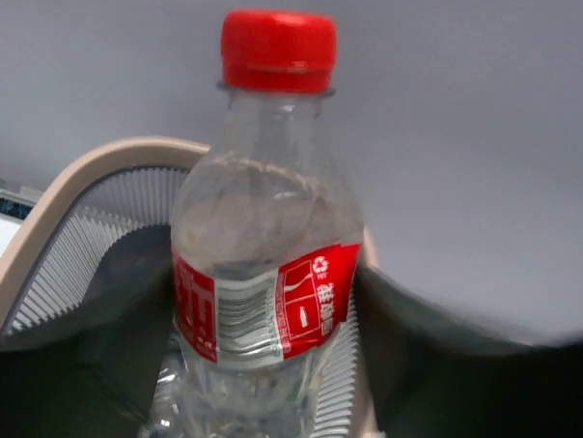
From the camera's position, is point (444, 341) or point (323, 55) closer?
point (444, 341)

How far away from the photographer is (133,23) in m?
0.345

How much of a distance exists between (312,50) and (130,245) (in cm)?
32.7

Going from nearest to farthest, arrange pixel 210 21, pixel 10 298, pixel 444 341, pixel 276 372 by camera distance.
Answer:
1. pixel 444 341
2. pixel 276 372
3. pixel 10 298
4. pixel 210 21

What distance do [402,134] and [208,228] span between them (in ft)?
1.031

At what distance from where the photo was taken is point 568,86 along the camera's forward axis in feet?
1.044

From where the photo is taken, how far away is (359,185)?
1.484 feet

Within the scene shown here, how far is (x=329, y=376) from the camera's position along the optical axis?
0.280 metres

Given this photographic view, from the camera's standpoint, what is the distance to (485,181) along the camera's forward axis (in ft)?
1.348

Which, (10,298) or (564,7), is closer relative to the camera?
(10,298)

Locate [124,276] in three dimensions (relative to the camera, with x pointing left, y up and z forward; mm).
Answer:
(167, -57, 369)

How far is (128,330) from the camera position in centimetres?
9.7

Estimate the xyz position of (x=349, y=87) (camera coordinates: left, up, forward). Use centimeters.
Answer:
(-5.4, 12.2, 35.6)

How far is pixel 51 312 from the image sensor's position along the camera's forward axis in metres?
0.278

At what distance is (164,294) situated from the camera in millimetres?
127

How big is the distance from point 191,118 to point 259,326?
35.1 centimetres

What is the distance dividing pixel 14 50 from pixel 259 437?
1.494 feet

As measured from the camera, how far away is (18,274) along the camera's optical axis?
0.774 feet

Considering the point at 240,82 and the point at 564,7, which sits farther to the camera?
the point at 564,7

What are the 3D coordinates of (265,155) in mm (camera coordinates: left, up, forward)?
(8, 19, 115)

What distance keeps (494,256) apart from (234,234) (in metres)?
0.487

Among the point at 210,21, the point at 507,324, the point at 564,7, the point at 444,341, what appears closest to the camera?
the point at 444,341

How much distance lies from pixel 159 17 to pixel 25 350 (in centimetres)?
35.1
